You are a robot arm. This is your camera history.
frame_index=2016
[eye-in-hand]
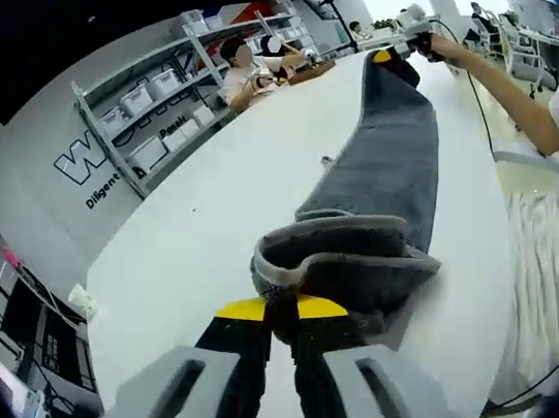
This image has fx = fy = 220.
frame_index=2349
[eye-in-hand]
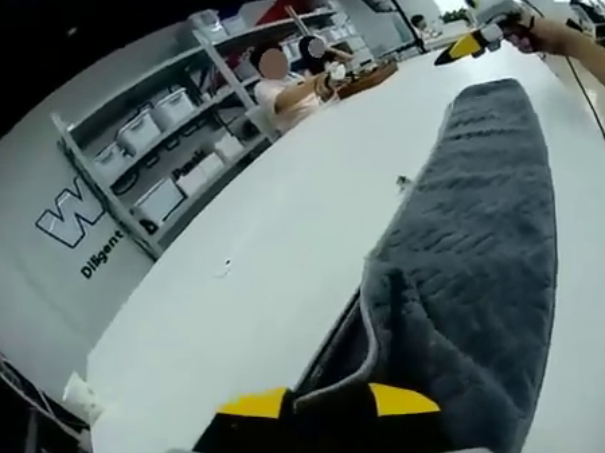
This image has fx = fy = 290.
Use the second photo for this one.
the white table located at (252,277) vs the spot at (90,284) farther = the spot at (90,284)
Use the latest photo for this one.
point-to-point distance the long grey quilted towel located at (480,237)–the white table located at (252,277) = 30.9 cm
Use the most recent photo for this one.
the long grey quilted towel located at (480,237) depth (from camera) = 21.0 cm
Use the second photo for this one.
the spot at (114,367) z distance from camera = 48.5 cm
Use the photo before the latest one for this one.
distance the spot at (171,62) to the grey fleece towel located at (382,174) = 331.1 cm
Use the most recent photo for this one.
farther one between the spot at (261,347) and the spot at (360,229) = the spot at (360,229)
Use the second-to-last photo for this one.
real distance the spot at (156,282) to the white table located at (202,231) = 14.1 cm
